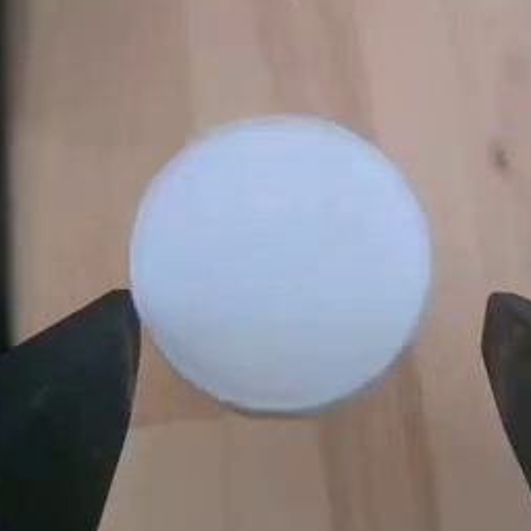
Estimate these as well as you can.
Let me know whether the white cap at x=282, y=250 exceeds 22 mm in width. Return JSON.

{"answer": true}

